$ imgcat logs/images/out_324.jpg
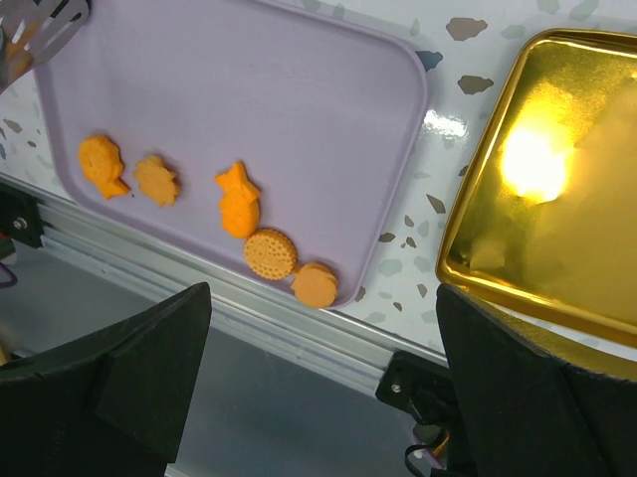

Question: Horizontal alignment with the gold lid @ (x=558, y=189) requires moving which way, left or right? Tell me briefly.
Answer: Confirmed: right.

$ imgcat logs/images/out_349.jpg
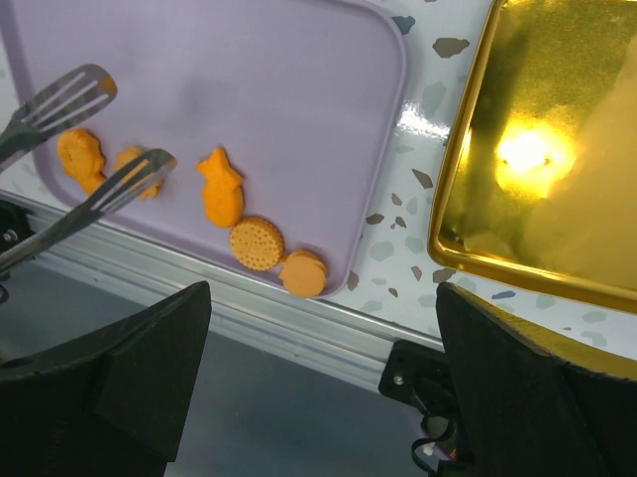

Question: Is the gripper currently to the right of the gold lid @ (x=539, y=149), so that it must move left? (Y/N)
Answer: N

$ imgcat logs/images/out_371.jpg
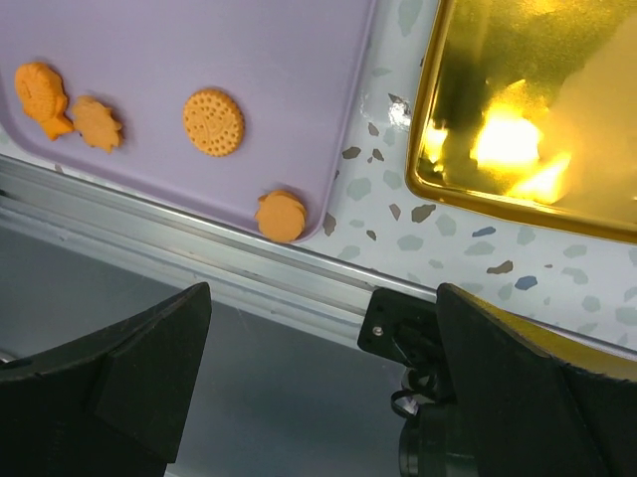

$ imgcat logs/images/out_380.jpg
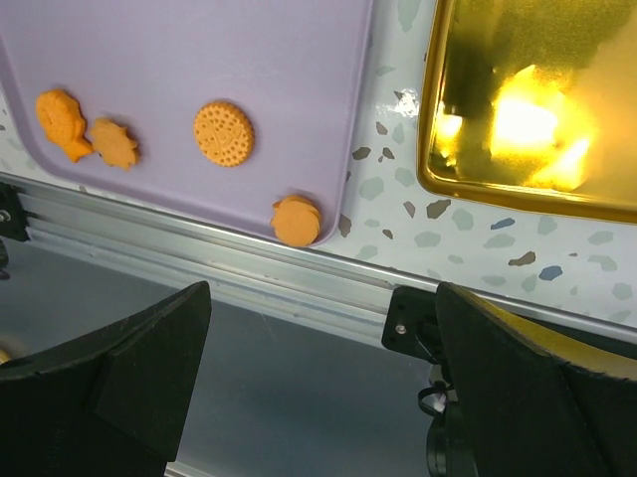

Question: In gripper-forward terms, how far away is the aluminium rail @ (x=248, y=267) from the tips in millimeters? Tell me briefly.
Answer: That'd be 138 mm.

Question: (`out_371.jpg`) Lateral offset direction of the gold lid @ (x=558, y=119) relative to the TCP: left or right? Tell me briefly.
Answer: Right, I think.

